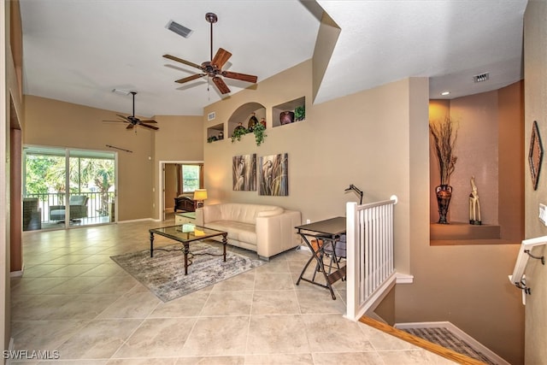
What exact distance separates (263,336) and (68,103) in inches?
305

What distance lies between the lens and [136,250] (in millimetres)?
4105

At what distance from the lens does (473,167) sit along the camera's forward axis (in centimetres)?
387

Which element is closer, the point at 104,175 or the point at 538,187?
the point at 538,187

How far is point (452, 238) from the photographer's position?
3533 millimetres

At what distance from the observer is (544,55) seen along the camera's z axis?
149cm

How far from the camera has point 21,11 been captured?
2.82 m

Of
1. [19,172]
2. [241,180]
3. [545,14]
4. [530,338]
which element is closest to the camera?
[545,14]

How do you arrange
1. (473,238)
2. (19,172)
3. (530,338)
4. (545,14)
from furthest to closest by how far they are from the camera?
(473,238) → (19,172) → (530,338) → (545,14)

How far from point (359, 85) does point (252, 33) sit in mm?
1774

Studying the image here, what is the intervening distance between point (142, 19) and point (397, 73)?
3.49 meters

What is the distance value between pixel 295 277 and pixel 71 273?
3106 mm

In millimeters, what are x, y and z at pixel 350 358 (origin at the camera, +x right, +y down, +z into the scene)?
(560, 1276, 1592)

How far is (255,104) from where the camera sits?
5.40 metres

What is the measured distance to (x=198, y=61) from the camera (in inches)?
159

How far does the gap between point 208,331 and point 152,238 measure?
2422 mm

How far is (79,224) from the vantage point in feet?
20.7

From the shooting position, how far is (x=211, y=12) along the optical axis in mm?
2824

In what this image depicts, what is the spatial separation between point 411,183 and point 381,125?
0.93 m

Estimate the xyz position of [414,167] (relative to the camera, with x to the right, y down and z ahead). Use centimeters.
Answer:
(192, -21, 300)

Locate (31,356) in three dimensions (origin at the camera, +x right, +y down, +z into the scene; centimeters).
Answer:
(-179, 129, 162)

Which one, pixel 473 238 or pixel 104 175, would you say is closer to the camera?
pixel 473 238

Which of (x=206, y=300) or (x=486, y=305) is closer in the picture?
(x=206, y=300)
